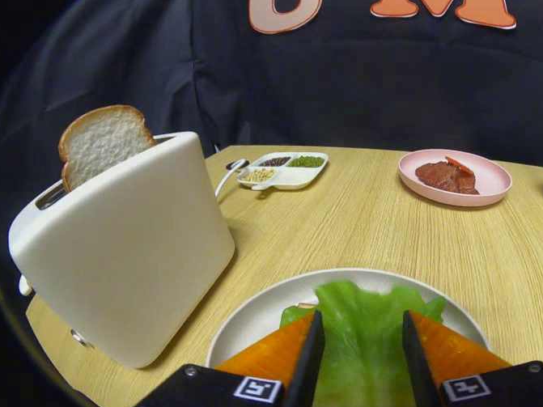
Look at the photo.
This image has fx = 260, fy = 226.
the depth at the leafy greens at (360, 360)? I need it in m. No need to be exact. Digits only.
0.13

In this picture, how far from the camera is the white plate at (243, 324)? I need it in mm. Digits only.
198

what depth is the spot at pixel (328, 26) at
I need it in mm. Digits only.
586

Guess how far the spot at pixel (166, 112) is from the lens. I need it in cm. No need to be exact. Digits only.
87

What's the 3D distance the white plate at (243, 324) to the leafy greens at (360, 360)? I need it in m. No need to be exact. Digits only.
0.10

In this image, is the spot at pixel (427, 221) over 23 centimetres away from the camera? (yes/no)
yes

